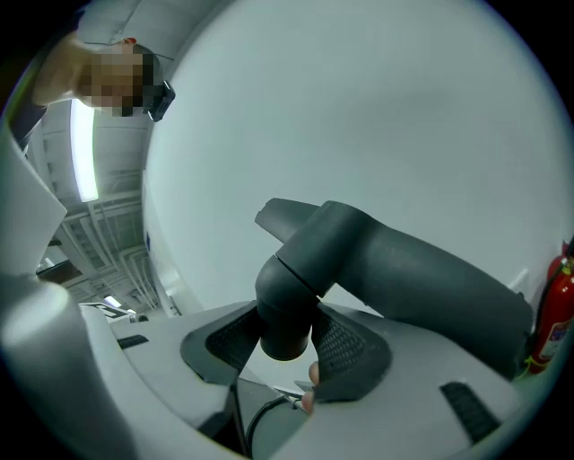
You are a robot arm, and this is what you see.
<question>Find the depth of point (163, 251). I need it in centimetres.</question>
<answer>80.5</answer>
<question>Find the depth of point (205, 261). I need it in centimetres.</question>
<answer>49.8</answer>
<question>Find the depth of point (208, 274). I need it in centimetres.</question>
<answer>51.1</answer>
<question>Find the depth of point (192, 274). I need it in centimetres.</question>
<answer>60.8</answer>
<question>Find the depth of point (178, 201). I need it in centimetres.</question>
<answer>53.2</answer>
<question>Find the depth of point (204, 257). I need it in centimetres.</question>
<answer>49.8</answer>
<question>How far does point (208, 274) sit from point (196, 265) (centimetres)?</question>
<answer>9.9</answer>
